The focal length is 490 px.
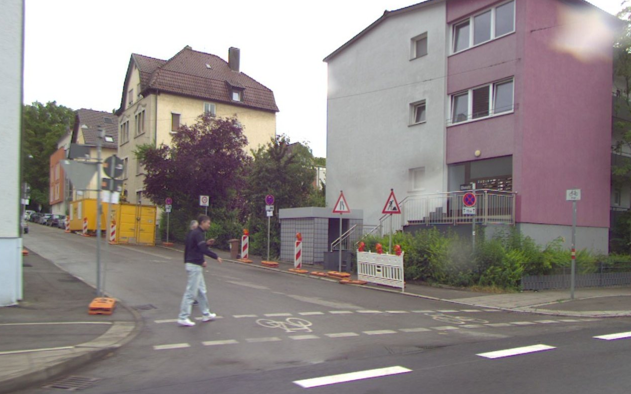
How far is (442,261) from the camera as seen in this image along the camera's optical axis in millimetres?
16045

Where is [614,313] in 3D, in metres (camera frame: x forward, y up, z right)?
(11.23, -2.45, 6.41)

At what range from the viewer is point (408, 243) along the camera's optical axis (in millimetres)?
16845

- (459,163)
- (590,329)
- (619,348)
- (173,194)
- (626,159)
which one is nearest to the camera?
(619,348)

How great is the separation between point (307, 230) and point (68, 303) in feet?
43.7

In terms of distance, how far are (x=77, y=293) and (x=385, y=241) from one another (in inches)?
419

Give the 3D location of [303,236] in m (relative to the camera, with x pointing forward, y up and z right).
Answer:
(22.06, -1.72, -0.56)

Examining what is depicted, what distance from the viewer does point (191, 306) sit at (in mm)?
8572

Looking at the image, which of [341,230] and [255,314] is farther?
[341,230]

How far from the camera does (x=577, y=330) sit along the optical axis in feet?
28.6

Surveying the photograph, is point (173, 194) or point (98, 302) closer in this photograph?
point (98, 302)

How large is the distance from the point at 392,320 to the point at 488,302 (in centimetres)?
476

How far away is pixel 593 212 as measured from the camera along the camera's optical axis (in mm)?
20863

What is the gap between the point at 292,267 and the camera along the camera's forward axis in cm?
1884

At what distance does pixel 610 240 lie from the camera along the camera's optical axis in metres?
23.1

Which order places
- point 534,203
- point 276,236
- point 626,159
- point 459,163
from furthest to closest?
point 626,159, point 276,236, point 459,163, point 534,203

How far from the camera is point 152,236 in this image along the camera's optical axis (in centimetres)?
3137

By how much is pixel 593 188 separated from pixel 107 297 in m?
19.1

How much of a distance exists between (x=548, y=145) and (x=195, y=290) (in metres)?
15.1

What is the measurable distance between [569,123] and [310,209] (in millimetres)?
10386

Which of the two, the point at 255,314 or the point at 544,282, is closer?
the point at 255,314

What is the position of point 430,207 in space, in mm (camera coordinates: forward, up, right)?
(20293, -418, 4549)

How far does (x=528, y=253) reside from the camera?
16.4m
